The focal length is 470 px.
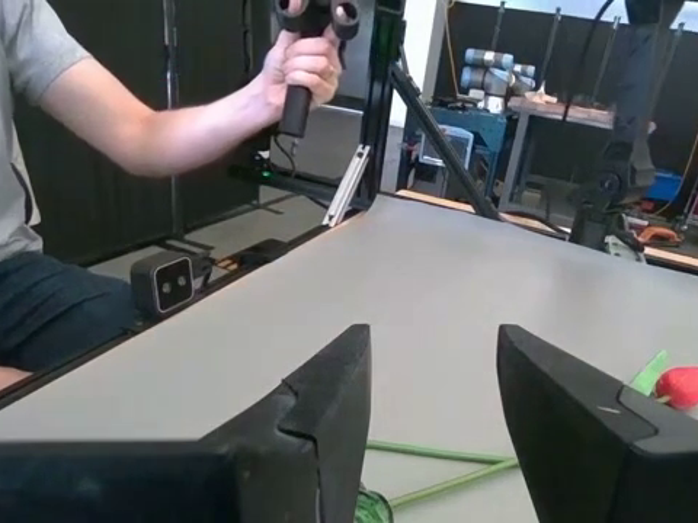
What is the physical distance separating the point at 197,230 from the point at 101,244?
613 millimetres

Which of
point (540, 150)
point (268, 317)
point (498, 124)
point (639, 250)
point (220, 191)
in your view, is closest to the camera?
point (268, 317)

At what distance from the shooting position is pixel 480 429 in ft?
1.089

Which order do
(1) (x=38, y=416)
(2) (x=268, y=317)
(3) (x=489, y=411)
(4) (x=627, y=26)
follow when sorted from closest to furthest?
1. (1) (x=38, y=416)
2. (3) (x=489, y=411)
3. (2) (x=268, y=317)
4. (4) (x=627, y=26)

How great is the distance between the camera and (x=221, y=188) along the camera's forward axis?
115.61 inches

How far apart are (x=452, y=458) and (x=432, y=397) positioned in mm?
61

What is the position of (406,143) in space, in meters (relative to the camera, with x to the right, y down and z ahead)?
(0.349, -0.708, 2.794)

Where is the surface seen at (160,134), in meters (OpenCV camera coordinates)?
(-0.232, -0.158, 0.605)

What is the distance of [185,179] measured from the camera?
2653 mm

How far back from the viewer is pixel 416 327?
1.487ft

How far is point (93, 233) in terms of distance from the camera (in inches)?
87.54

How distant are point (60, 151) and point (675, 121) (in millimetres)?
3992

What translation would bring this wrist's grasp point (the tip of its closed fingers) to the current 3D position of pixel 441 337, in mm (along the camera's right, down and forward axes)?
(68, 53, 333)

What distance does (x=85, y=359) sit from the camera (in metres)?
0.367

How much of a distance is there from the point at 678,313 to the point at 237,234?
2516 mm

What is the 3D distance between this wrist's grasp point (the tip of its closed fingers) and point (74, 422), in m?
0.287

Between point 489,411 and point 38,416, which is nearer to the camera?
point 38,416

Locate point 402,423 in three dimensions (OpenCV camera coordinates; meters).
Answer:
(0.038, 0.115, 0.331)

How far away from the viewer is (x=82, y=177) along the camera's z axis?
2123mm

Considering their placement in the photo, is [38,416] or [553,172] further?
[553,172]

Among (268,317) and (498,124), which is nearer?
(268,317)

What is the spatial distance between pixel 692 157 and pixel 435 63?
2468 millimetres

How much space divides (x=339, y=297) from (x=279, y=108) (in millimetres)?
222

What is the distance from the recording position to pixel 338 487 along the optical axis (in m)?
0.072

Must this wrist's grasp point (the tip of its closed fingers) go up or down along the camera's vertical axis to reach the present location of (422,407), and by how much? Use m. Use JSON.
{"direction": "down", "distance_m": 0.091}

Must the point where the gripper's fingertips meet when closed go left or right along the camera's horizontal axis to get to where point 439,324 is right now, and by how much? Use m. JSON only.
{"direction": "right", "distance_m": 0.070}

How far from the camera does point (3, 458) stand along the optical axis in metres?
0.037
